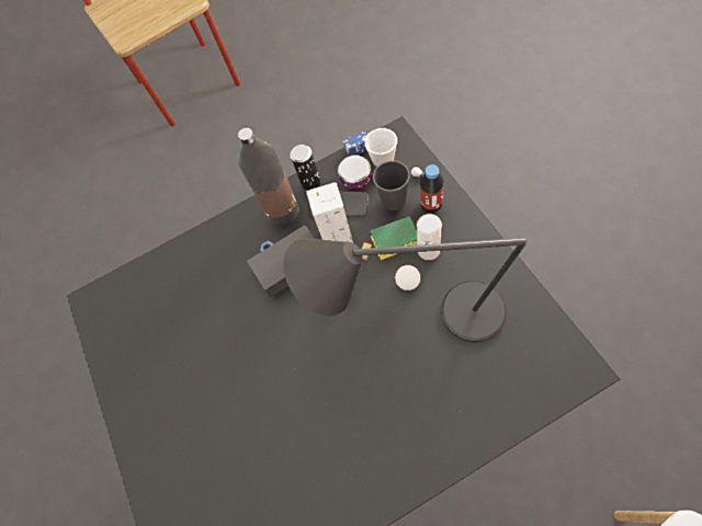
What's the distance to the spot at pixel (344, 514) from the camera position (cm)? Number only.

101

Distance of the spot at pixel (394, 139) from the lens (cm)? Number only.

132

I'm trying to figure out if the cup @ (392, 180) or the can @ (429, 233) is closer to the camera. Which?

can

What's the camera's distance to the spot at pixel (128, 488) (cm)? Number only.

109

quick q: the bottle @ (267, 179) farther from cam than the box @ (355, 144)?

No

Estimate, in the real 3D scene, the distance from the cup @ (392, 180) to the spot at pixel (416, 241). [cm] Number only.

18

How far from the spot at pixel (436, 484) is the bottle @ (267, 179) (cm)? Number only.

74

